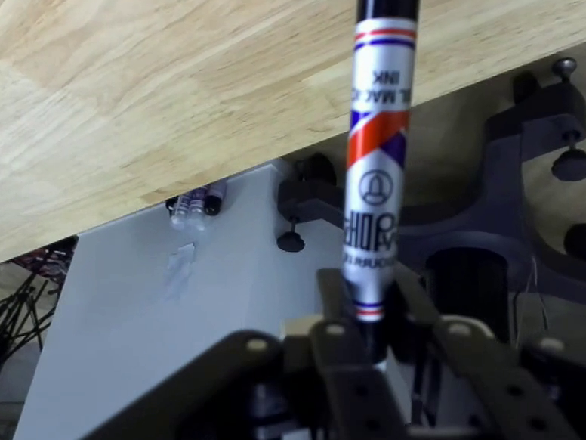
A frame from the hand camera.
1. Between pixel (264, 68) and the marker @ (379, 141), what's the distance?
Around 31.1 cm.
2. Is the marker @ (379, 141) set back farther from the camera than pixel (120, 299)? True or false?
False.
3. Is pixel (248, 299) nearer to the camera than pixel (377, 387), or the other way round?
Pixel (377, 387).
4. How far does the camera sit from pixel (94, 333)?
Around 188.0 cm.
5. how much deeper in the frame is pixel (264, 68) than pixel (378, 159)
Around 29.0 cm.
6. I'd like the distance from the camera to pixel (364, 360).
Around 11.3 cm.
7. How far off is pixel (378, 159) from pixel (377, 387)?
Around 6.5 cm.
